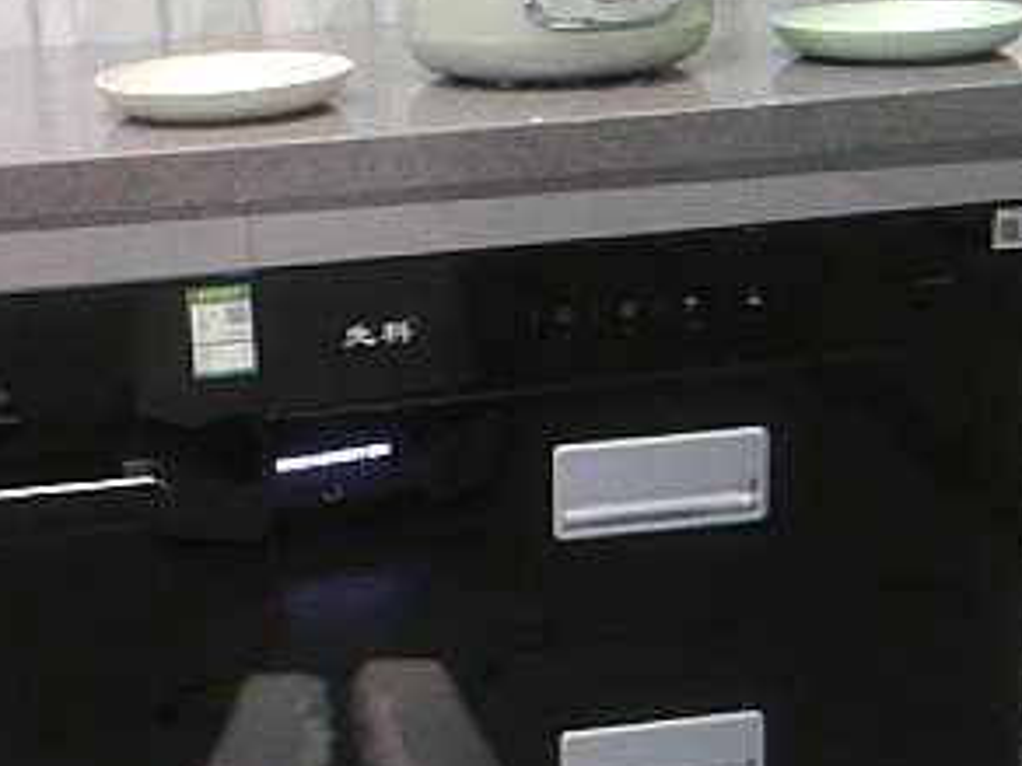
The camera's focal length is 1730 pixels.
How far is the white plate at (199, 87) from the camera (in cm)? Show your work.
Real size ≈ 17.5 cm
Edges: (107, 94), (348, 78)
Size in the image = √((348 - 107)² + (94 - 78)²) = 242 px
Depth = focal length · real size / size in the image = 1730 · 17.5 / 242 = 125.1 cm
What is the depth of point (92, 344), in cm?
119.9
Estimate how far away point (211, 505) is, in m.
1.242
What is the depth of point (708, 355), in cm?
126.4
